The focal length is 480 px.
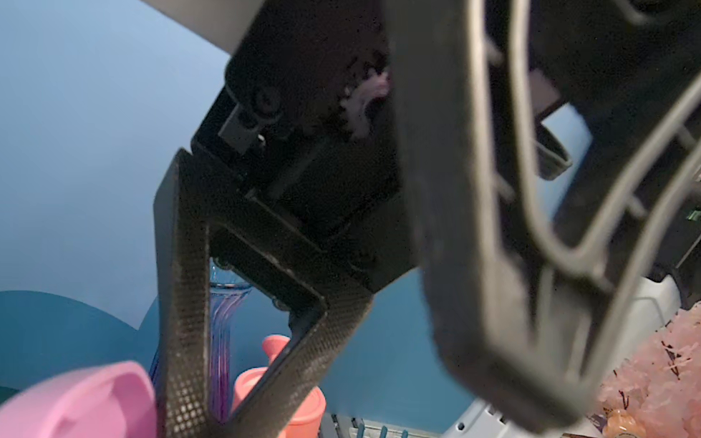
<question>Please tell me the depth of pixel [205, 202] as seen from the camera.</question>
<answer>Looks like 11 cm.</answer>
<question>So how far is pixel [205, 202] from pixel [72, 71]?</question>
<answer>~49 cm</answer>
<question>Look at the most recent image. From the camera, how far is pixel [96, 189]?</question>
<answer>About 53 cm from the camera.</answer>
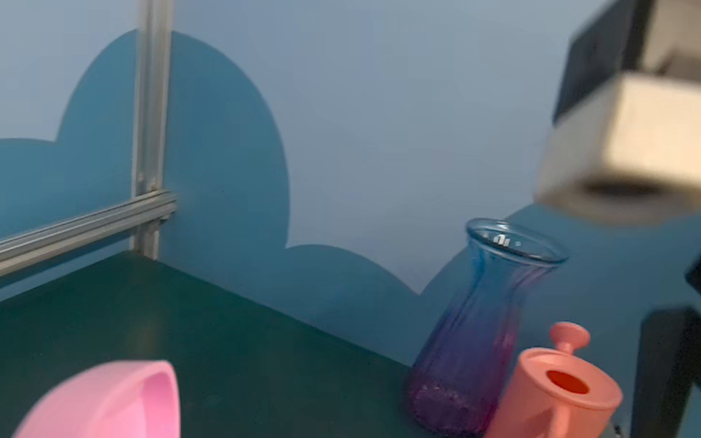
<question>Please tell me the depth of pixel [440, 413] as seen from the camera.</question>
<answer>It's 56 cm away.</answer>
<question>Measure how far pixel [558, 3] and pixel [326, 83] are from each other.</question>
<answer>It's about 26 cm.</answer>
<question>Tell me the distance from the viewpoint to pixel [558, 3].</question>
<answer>61 cm, roughly.</answer>
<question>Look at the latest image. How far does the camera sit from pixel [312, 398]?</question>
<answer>I'd say 55 cm.</answer>
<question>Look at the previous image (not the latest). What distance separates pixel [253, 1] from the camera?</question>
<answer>Estimated at 11 cm.</answer>
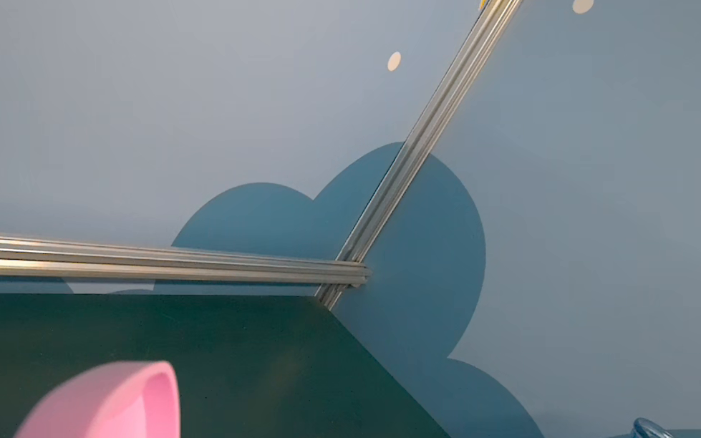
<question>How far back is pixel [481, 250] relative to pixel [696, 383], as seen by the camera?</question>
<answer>16 cm farther.</answer>
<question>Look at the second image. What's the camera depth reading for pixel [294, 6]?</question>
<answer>Pixel [294, 6] sits about 67 cm away.</answer>
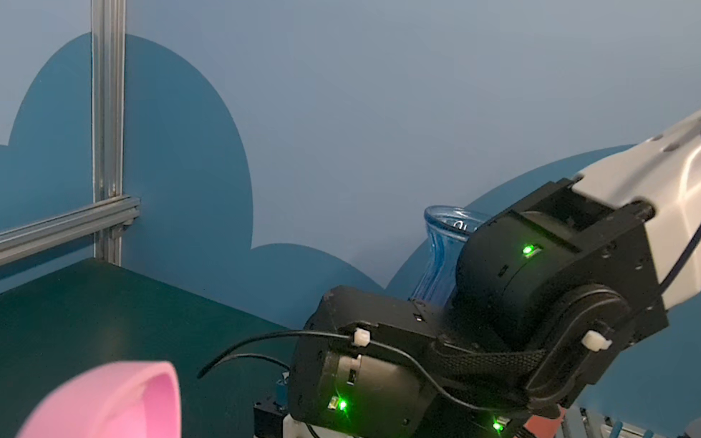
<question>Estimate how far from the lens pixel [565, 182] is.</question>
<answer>That's 29 cm.</answer>
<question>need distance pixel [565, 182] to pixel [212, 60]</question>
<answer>It comes to 54 cm.</answer>
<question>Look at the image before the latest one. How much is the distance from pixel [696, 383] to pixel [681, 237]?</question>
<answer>Estimated: 18 cm.</answer>
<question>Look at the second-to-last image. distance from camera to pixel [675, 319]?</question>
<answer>About 72 cm.</answer>
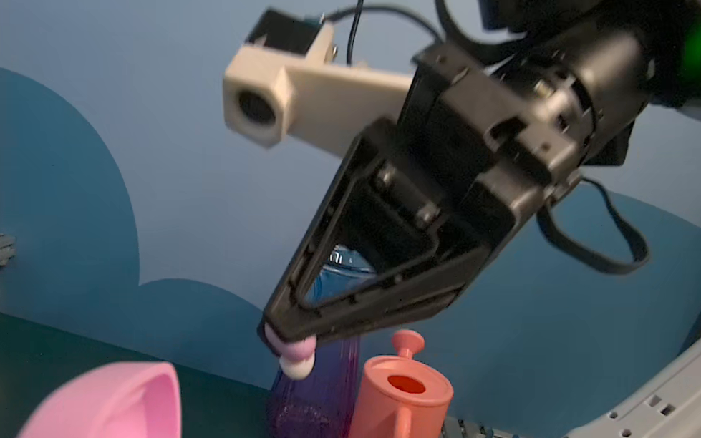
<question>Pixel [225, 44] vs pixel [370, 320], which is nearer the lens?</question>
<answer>Pixel [370, 320] is closer.</answer>
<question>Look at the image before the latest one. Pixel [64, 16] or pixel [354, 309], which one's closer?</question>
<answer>Pixel [354, 309] is in front.</answer>
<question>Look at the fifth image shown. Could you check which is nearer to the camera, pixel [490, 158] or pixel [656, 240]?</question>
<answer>It's pixel [490, 158].</answer>
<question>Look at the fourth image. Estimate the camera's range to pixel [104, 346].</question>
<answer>I'd say 53 cm.</answer>
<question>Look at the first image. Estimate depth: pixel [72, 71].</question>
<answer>That's 50 cm.</answer>
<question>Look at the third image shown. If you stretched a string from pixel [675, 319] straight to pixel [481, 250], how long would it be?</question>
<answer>Around 26 cm, point to point.</answer>
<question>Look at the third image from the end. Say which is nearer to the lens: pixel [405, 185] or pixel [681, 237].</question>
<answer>Pixel [681, 237] is closest.</answer>
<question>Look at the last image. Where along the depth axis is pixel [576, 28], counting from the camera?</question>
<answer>Approximately 23 cm.</answer>
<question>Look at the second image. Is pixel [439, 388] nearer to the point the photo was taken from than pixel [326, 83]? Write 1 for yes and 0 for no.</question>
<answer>1</answer>
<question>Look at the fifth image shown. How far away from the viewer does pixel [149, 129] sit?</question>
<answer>Its depth is about 63 cm.</answer>
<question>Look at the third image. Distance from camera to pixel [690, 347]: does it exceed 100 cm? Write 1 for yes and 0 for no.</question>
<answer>0</answer>
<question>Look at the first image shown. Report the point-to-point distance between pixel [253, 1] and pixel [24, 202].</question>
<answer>About 53 cm, straight-line.</answer>
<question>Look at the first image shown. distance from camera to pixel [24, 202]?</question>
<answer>I'd say 51 cm.</answer>
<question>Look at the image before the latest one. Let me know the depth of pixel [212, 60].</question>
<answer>I'd say 69 cm.</answer>
